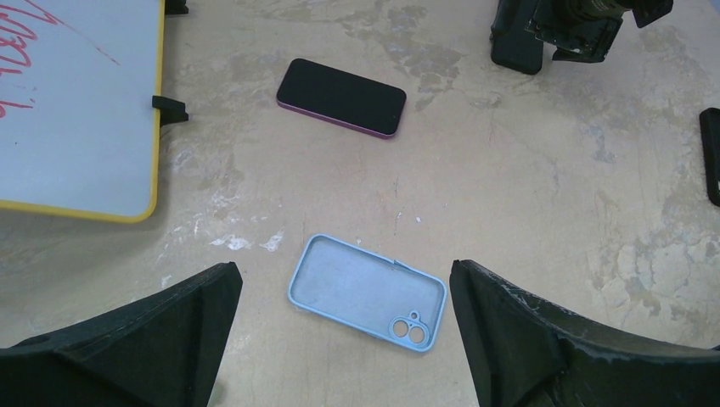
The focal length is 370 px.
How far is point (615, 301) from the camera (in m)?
0.404
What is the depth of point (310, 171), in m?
0.401
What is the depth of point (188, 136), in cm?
39.5
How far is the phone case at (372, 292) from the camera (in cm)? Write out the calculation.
Actual size: about 15.3 cm
Edge pixels: (298, 264), (440, 319)
Apparent size = sqrt((440 - 298)^2 + (319 - 264)^2) = 152 px
Depth = focal length * actual size / apparent size = 370 * 15.3 / 152 = 37.2 cm
